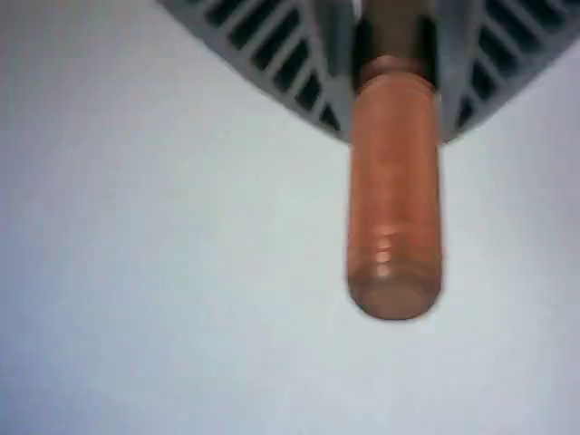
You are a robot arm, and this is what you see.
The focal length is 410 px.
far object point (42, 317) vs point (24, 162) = point (42, 317)
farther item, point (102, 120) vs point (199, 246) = point (199, 246)
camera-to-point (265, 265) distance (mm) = 219
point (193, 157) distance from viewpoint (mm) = 192
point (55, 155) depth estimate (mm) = 189
